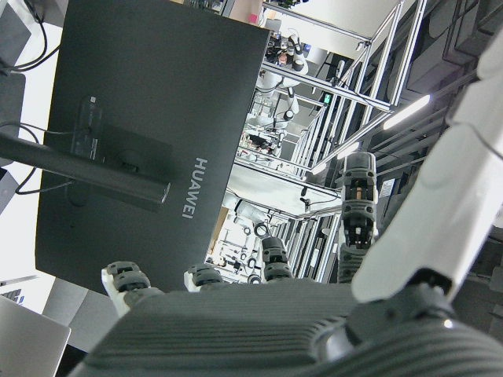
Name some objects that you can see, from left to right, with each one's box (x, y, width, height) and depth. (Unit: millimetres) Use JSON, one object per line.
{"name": "silver laptop", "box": [0, 296, 71, 81], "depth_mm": 637}
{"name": "black computer monitor", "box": [35, 0, 234, 292], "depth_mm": 565}

